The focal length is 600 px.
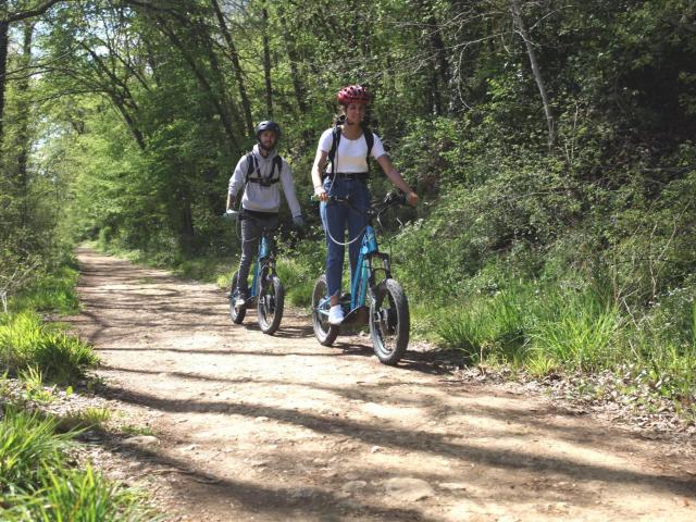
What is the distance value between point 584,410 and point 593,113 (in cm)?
566

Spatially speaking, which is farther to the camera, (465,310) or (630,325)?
(465,310)

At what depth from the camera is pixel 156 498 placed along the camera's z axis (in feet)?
8.66

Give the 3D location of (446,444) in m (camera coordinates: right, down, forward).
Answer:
(0.53, 0.99, 3.24)

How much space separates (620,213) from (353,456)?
4206mm

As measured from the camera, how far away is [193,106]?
1884cm

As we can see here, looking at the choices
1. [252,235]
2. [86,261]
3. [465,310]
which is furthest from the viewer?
[86,261]

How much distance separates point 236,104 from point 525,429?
18057 millimetres

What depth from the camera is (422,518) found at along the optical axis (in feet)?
7.99

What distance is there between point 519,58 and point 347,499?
8.97 metres

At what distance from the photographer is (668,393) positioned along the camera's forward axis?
3758mm

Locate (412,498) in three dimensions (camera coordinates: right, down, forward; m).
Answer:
(0.28, 1.04, 2.61)

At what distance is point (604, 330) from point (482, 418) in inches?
58.5

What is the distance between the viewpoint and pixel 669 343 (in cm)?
417

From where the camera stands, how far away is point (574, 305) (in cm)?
500

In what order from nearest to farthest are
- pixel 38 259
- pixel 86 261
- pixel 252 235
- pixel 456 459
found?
pixel 456 459
pixel 252 235
pixel 38 259
pixel 86 261

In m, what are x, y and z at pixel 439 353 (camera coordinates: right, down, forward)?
(0.83, 0.84, 5.40)

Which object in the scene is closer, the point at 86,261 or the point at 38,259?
the point at 38,259

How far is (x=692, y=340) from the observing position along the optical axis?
4.23 metres

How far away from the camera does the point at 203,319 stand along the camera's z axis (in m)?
8.27

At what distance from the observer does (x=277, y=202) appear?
24.3ft

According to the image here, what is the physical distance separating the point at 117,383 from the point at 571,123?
6543mm

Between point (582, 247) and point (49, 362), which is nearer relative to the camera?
point (49, 362)
